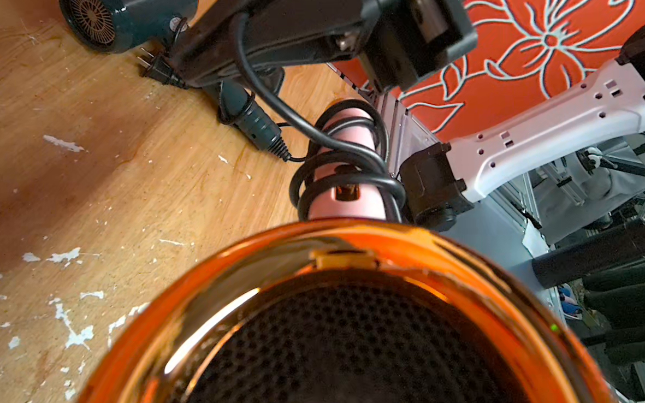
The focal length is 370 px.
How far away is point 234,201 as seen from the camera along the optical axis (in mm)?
376

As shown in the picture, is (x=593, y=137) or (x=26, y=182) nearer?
(x=26, y=182)

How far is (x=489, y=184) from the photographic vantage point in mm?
377

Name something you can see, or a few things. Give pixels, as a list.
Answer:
- cord (348, 164)
- pink hair dryer (343, 373)

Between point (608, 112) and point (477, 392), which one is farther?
point (608, 112)

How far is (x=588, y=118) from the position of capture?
1.044 feet

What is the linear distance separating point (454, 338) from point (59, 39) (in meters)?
0.401

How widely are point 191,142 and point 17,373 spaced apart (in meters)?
0.202

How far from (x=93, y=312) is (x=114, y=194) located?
0.084 metres

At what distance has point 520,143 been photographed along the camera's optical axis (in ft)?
1.172

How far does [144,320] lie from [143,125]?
1.044 feet

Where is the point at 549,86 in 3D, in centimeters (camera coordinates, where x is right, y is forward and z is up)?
(39.3, 59.1, 18.7)

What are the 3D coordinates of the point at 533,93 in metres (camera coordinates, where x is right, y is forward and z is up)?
(0.371, 0.603, 0.178)

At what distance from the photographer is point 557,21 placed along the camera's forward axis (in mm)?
521

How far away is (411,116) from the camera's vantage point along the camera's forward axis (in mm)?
659

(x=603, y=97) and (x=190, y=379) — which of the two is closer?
(x=190, y=379)

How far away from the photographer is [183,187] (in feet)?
1.141

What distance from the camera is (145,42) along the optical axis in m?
0.358
